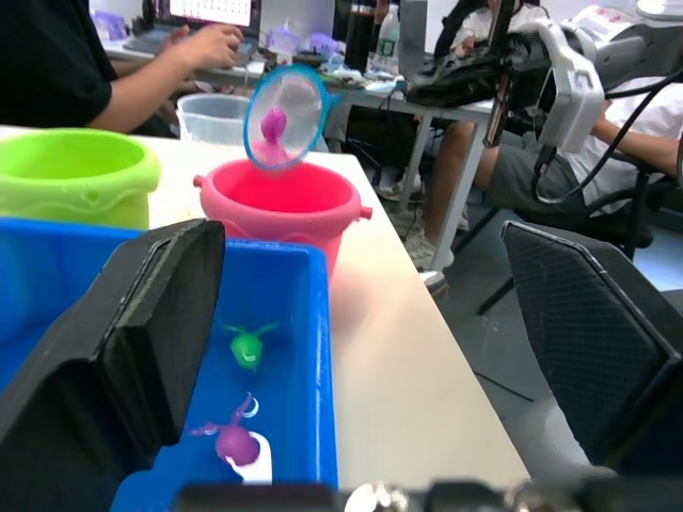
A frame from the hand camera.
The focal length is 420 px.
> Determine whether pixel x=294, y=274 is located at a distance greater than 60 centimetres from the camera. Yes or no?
No.
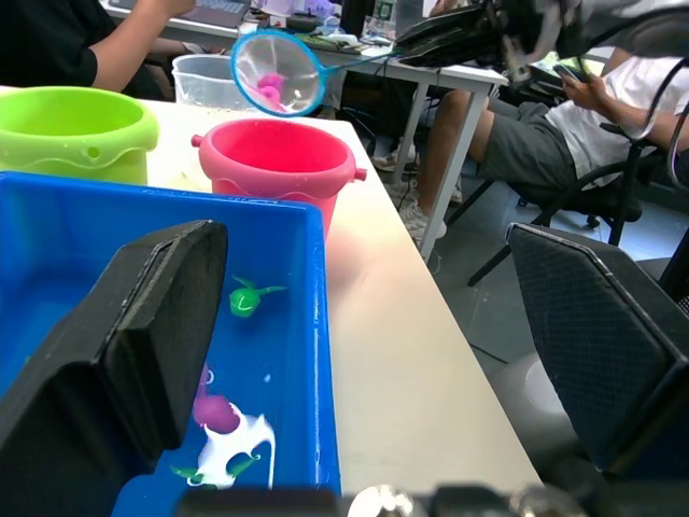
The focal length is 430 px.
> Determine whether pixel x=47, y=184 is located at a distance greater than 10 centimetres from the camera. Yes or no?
Yes.
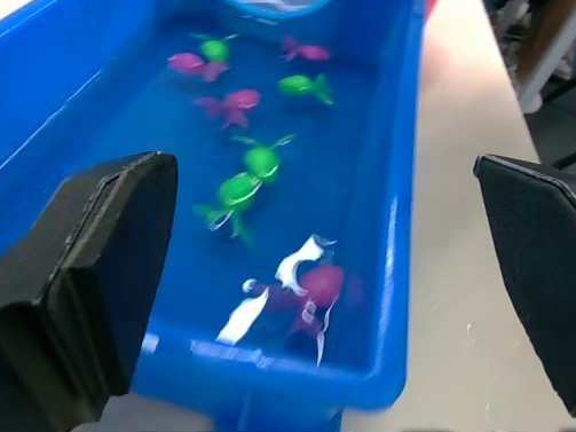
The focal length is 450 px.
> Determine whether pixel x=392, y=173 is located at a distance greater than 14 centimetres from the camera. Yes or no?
Yes.
